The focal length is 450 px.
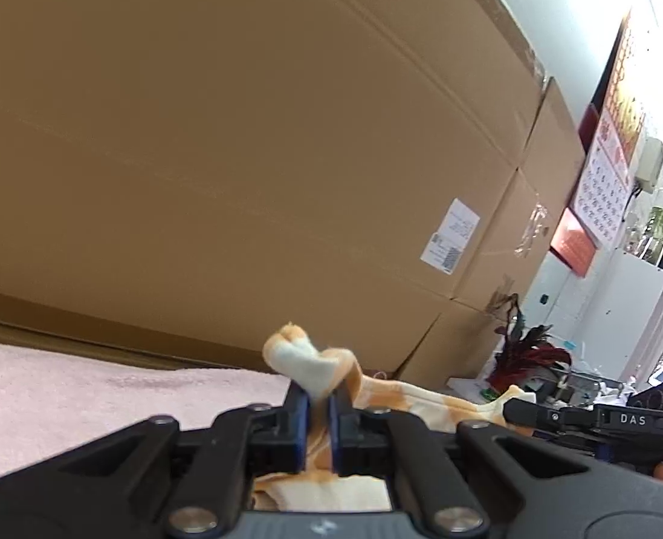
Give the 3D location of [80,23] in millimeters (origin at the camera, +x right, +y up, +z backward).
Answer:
(-175, 174, -247)

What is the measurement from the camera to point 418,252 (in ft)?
1.802

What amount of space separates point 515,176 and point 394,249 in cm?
24.5

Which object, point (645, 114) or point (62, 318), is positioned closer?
point (62, 318)

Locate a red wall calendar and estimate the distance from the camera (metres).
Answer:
[610,160], 0.898 metres

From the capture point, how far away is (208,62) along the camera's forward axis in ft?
1.036

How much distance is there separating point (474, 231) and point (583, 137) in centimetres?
46.1

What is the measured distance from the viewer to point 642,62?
0.888 metres

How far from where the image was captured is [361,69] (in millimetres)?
395

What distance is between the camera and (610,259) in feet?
3.859

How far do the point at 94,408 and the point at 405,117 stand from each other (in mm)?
393

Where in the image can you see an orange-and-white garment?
(410, 402)

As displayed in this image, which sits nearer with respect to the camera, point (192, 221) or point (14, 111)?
point (14, 111)

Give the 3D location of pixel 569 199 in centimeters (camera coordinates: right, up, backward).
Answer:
(48.7, 14.4, -82.8)

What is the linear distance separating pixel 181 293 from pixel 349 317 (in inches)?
8.35

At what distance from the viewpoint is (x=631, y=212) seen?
115.7cm

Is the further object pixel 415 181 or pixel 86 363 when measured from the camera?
pixel 415 181

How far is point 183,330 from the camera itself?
1.374 ft

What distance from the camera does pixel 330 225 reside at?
0.457m

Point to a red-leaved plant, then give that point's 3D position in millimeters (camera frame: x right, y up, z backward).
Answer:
(524, 353), at (342, -147, -739)
